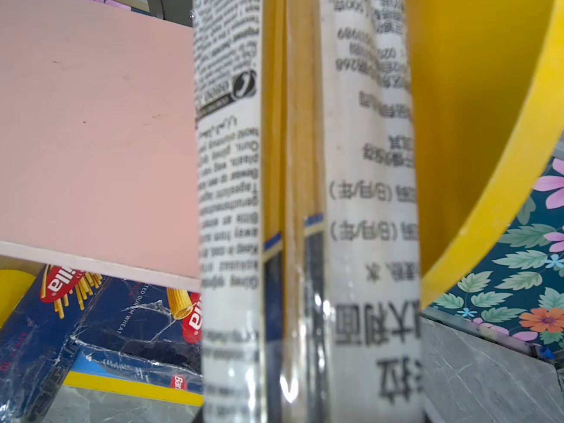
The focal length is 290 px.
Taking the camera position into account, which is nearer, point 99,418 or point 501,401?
point 99,418

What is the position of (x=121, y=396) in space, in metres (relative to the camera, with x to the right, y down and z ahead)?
(-0.222, 0.242, 0.441)

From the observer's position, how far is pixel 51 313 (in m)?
0.316

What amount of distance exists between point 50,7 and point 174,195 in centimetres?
19.5

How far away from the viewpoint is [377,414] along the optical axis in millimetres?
50

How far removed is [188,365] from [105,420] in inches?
9.76

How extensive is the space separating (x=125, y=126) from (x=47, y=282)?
25.8 cm

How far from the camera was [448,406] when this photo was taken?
0.472 metres

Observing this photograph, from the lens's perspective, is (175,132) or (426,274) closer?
(426,274)

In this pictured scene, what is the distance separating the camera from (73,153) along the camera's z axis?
0.148 meters

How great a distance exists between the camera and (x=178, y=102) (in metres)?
0.183

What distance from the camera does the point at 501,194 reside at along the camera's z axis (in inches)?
2.79

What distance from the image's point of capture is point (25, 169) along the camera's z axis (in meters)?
0.140

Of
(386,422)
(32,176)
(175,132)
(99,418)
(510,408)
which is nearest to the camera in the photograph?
(386,422)

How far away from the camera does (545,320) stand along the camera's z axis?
0.510 metres

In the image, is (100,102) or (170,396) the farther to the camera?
(170,396)

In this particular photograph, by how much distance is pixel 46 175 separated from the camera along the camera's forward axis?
139mm

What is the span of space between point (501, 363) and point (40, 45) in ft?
2.460

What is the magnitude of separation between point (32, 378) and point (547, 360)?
800mm

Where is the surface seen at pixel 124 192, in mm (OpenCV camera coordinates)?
(-71, -9, 140)

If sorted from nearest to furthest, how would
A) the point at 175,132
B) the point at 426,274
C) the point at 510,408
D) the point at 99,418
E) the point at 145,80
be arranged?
1. the point at 426,274
2. the point at 175,132
3. the point at 145,80
4. the point at 99,418
5. the point at 510,408

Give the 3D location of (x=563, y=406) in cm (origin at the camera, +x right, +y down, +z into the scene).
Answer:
(50.7, 33.1, 49.0)

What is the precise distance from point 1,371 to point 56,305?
5.7cm
